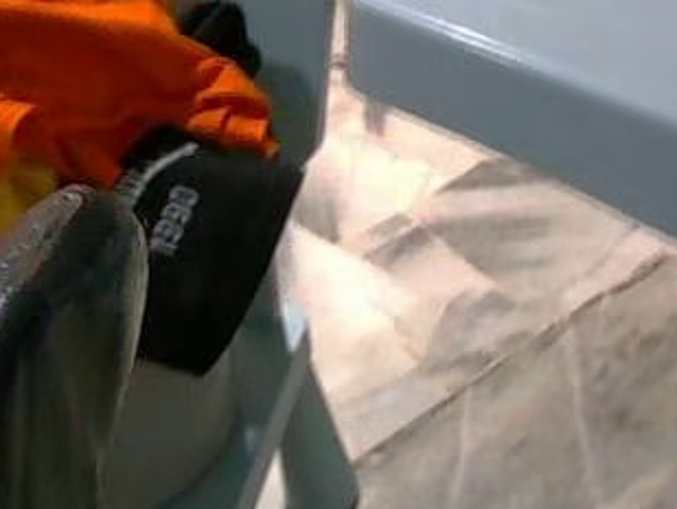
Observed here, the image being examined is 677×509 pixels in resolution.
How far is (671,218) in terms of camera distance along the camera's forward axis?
277 mm

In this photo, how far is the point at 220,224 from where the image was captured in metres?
0.523

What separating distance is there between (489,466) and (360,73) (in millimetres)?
843

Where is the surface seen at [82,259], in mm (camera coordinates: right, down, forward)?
(-24, 0, 82)

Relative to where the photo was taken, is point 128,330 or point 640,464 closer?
point 128,330

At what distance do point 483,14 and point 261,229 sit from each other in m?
0.239

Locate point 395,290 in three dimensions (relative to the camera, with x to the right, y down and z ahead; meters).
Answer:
(0.086, 0.054, 1.373)

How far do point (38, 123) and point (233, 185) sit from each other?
0.119 metres

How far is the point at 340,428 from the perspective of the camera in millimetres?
1172

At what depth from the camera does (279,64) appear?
2.410 ft

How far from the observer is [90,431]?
8.8cm

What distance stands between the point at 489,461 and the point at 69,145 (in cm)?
76.8

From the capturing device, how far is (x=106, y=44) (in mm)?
515

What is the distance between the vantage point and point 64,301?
0.077 metres

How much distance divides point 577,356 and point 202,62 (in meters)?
0.824

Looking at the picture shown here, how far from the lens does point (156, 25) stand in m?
0.545

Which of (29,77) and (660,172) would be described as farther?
(29,77)

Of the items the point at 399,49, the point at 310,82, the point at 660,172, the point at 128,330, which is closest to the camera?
the point at 128,330

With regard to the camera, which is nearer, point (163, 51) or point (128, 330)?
point (128, 330)

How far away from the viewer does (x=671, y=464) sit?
1.087m

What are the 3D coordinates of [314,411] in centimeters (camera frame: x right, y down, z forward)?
(-2.6, 16.5, 95.8)

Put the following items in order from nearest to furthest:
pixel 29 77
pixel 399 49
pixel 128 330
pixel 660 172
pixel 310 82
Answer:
pixel 128 330, pixel 660 172, pixel 399 49, pixel 29 77, pixel 310 82

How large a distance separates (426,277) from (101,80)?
0.923m
